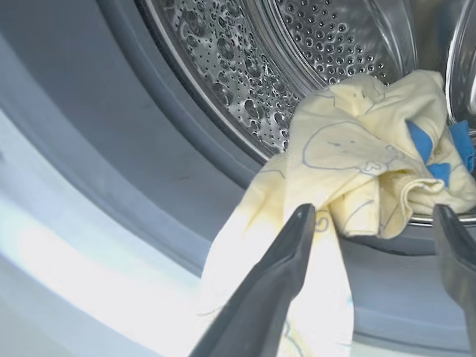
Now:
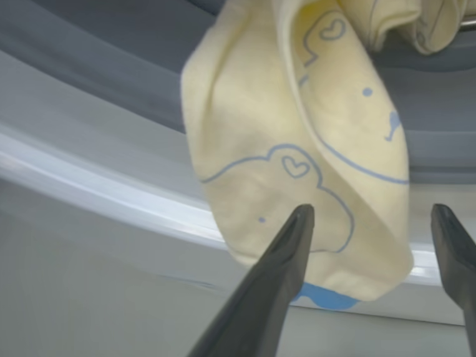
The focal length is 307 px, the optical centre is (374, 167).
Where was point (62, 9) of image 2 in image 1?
[145, 178]
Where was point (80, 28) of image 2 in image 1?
[153, 193]
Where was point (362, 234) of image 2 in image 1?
out of view
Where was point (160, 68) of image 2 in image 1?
[197, 225]
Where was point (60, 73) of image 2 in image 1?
[122, 215]
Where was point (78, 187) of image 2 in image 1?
[72, 287]
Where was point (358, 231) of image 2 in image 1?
out of view
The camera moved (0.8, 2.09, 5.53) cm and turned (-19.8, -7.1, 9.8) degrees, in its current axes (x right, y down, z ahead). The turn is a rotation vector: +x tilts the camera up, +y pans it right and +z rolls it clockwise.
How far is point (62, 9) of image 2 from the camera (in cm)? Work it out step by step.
Match in image 1: (145, 178)
Lens distortion: too large to triangulate
Depth: about 8.7 cm
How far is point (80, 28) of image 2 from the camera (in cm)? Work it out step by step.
Match in image 1: (153, 193)
Lens distortion: too large to triangulate
Depth: about 8.9 cm
